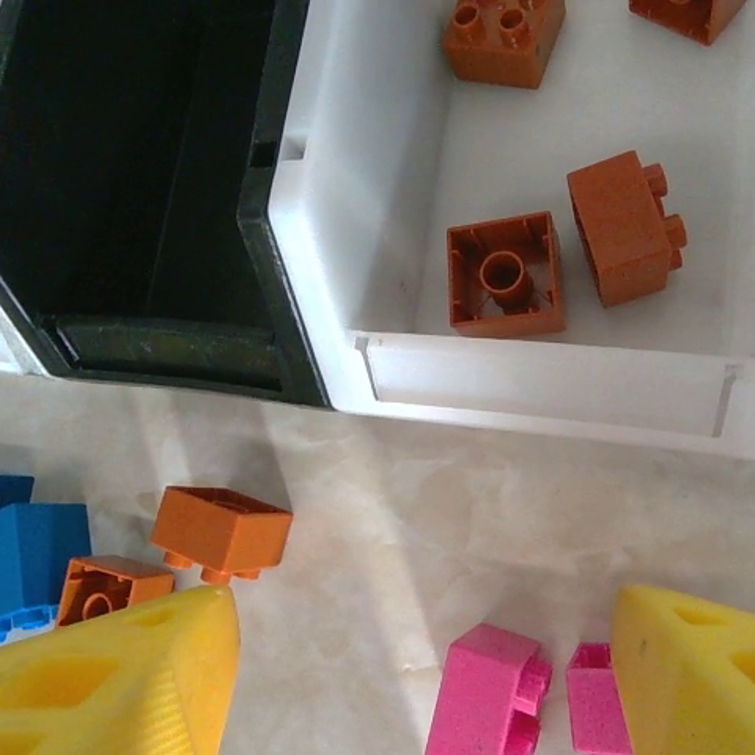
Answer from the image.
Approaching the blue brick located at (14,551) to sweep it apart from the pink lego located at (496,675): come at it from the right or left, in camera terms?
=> right
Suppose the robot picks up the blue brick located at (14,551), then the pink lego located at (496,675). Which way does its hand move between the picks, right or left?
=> right
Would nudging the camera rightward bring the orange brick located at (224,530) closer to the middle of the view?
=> no
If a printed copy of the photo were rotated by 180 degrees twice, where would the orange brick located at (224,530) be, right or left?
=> left
